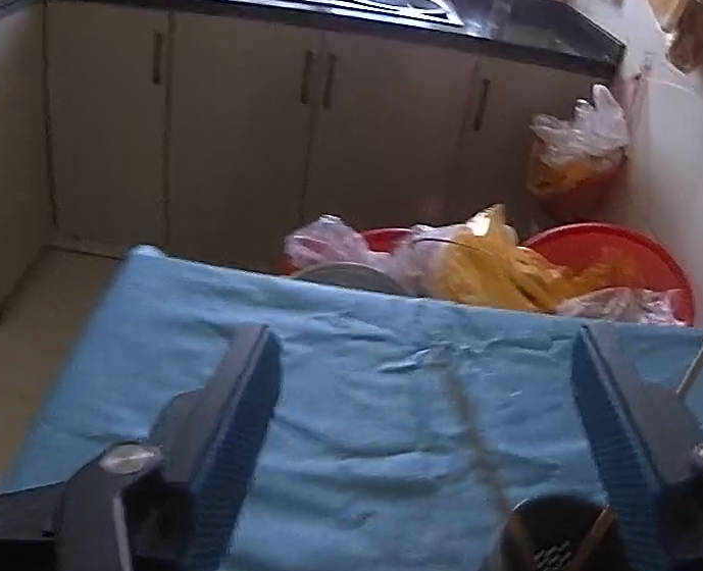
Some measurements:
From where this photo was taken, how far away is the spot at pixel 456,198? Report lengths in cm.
about 158.1 centimeters

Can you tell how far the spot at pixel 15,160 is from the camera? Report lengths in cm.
about 139.6 centimeters

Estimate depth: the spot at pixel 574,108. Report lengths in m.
about 1.414 meters

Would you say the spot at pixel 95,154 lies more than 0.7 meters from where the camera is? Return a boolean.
true

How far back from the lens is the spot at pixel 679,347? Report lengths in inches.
about 23.8 inches

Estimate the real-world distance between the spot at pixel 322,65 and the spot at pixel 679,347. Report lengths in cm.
about 106.9 centimeters

